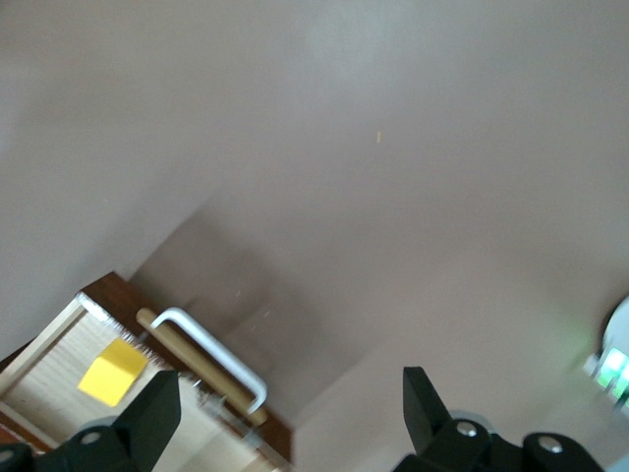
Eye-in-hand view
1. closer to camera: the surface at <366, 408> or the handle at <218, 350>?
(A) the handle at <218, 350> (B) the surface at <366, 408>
A
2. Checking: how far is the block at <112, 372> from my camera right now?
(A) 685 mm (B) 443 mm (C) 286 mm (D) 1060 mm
B
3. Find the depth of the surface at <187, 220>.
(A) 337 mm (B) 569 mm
B
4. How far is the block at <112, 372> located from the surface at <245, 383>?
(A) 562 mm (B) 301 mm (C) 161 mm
C
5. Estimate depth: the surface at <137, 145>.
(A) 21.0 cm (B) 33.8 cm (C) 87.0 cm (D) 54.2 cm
D
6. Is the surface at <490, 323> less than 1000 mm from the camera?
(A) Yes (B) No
A
